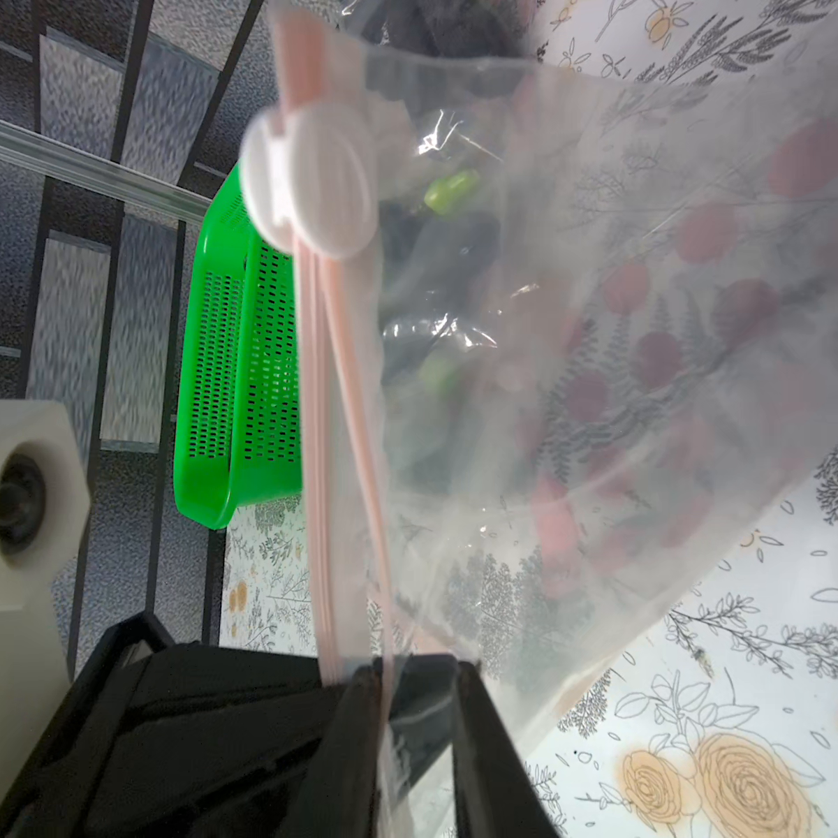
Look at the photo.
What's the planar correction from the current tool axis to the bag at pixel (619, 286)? Right by 10 cm / up by 4 cm
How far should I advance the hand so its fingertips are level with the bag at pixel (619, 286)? 16 cm
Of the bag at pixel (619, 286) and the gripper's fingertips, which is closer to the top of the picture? The bag at pixel (619, 286)
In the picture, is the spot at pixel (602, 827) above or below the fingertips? Below
